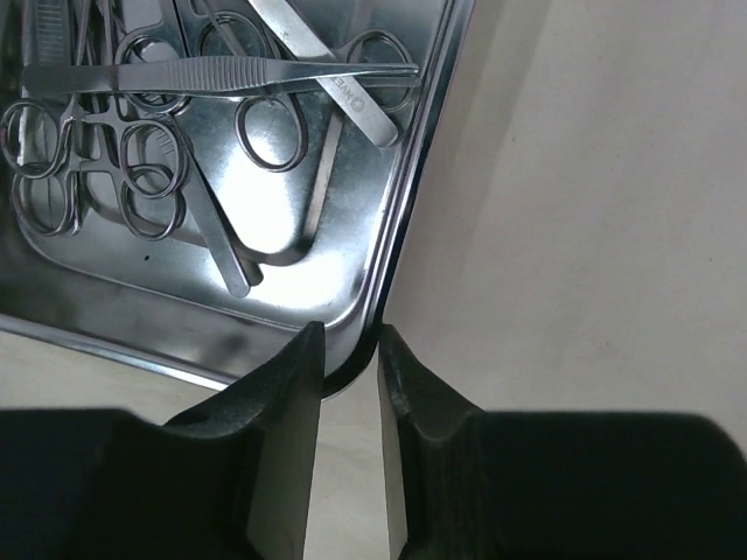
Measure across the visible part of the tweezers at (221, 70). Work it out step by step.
Actual span ≈ 1.3 cm
Edge pixels: (221, 56), (221, 96)
Apparent span = 96 - 56 = 40 px
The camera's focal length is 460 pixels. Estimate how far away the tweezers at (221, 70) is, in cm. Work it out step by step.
Depth = focal length * actual span / apparent span = 460 * 1.3 / 40 = 14.9 cm
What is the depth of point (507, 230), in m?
0.167
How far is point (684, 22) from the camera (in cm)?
14.7
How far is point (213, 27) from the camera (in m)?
0.157
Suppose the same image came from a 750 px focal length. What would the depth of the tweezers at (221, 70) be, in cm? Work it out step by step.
Depth = focal length * actual span / apparent span = 750 * 1.3 / 40 = 24.4 cm
